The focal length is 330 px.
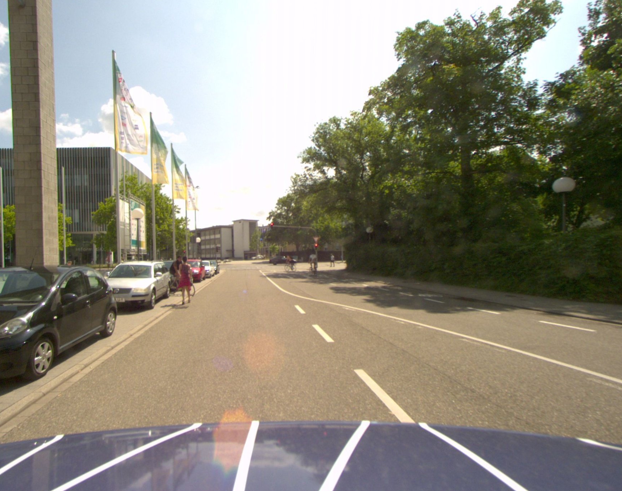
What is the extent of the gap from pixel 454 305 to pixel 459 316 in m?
2.20

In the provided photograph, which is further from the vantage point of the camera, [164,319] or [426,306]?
[426,306]

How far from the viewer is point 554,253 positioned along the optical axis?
457 inches

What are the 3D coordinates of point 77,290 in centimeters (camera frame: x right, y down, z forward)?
(-401, 76, 495)

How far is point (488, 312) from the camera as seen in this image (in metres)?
10.2

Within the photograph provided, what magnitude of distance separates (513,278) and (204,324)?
11.7 m

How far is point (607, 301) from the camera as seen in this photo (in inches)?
426

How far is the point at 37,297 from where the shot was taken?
4998 mm

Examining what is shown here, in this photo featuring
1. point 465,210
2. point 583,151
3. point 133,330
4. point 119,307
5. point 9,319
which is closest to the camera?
point 9,319

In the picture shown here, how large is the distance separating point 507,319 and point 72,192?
3403 inches

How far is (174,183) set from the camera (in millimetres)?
22590

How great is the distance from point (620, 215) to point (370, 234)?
17148mm

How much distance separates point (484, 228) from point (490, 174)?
4233mm

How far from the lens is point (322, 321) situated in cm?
836

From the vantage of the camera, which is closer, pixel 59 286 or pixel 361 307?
pixel 59 286

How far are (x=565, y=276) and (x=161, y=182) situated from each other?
17.7 meters

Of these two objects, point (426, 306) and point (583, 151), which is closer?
point (426, 306)

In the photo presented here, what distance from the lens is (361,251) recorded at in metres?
28.7

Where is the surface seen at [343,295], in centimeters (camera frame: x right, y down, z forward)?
(115, 205, 1355)

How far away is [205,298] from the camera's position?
13.2 meters

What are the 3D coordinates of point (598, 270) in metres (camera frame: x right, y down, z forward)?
(7.89, 0.74, 10.75)

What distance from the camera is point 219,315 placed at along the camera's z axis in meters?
9.32

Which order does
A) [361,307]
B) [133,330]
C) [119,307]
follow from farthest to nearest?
[361,307], [119,307], [133,330]
